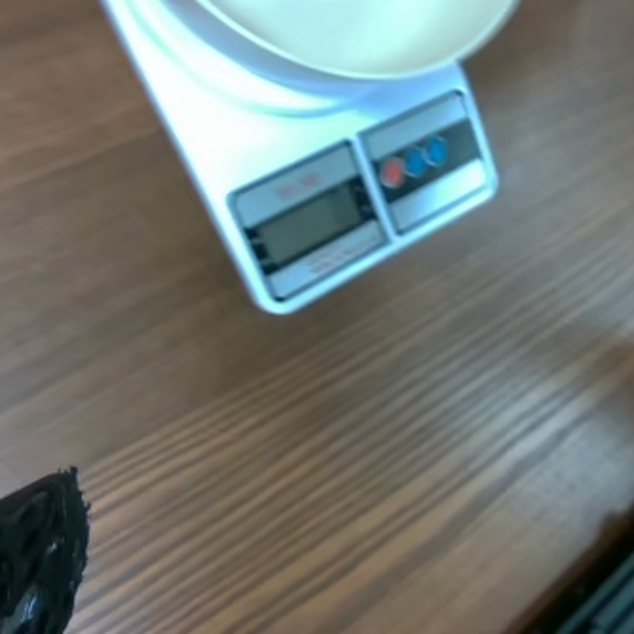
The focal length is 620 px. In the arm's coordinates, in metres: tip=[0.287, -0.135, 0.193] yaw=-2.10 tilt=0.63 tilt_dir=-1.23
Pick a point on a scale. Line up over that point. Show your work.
Scale: pixel (340, 166)
Going straight down, the gripper lands at: (189, 371)
Gap right in the picture ≈ 0.064 m
Gap up in the picture ≈ 0.098 m
Picture right, in the arm's axes = (cos(yaw), sin(yaw)) = (cos(-2.10), sin(-2.10)) = (-0.505, -0.863)
Picture up, in the arm's axes = (-sin(yaw), cos(yaw)) = (0.863, -0.505)
Move = gap right * picture right + gap up * picture up = 0.064 * (-0.505, -0.863) + 0.098 * (0.863, -0.505) = (0.052, -0.105) m
New position = tip + move = (0.287, -0.135) + (0.052, -0.105) = (0.339, -0.240) m
Distance to move = sqrt(0.052^2 + (-0.105)^2) = 0.117 m
Already lined up (within 0.02 m)? 0.117 >= 0.02, so no
